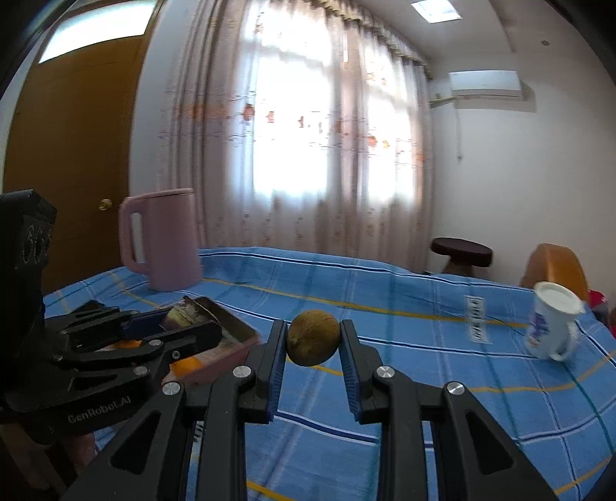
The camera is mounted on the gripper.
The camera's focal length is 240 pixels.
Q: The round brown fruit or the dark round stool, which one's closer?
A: round brown fruit
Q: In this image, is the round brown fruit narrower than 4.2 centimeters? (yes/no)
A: Yes.
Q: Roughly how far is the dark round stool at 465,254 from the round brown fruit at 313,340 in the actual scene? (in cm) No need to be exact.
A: 201
